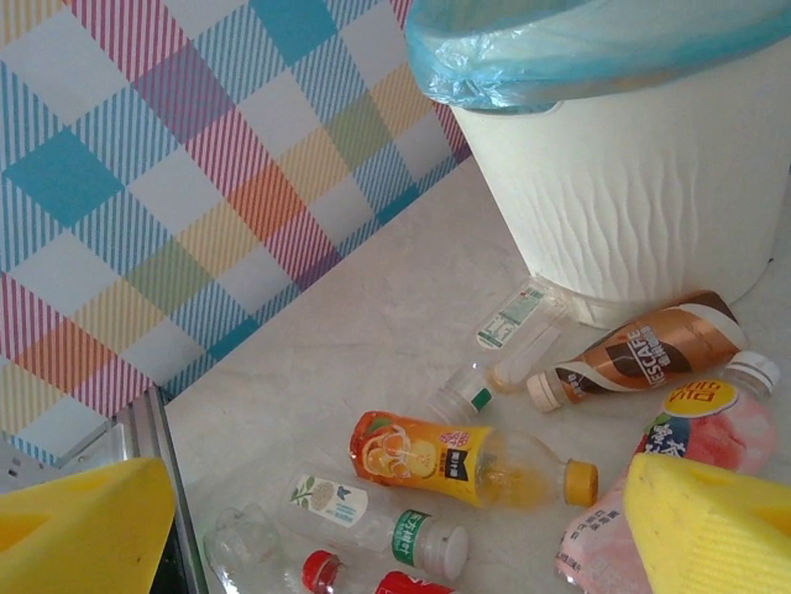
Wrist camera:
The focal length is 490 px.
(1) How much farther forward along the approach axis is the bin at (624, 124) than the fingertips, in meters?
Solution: 0.225 meters
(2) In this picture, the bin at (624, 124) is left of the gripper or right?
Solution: Right
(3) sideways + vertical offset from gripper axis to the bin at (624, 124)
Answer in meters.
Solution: Right: 0.132 meters, up: 0.040 meters
